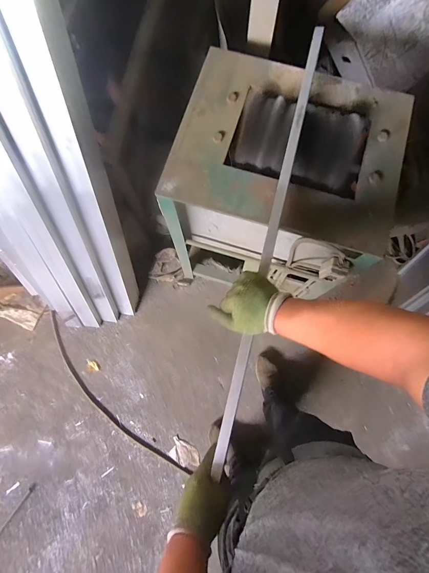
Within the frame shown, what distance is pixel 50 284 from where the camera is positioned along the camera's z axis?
44.15 inches

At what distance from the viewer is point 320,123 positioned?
29.51 inches

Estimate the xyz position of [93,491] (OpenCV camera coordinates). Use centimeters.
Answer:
(-50.3, 85.3, 124.0)

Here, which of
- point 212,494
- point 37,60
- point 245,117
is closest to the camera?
point 212,494

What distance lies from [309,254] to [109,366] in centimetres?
98.9

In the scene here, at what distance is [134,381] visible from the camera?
4.405 feet

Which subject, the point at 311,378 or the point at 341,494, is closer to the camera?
the point at 341,494

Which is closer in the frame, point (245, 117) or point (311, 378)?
point (245, 117)

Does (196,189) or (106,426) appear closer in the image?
(196,189)

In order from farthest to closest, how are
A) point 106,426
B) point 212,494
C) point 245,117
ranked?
point 106,426
point 245,117
point 212,494

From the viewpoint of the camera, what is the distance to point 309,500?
336 mm

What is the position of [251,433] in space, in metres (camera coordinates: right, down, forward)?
(0.156, 0.628, 1.268)

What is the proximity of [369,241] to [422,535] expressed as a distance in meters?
0.63

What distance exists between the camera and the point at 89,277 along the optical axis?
3.718 feet

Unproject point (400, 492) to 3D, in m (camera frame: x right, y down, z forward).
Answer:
(0.159, 0.175, 0.253)

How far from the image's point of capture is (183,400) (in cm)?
132.9

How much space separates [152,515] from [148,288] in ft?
3.16

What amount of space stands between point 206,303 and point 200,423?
531 millimetres

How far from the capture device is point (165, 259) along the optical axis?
54.81 inches

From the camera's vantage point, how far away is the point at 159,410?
1.31 meters

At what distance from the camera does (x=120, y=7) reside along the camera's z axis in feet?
3.71

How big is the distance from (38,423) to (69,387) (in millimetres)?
187

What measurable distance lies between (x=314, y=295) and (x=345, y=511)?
0.89 metres
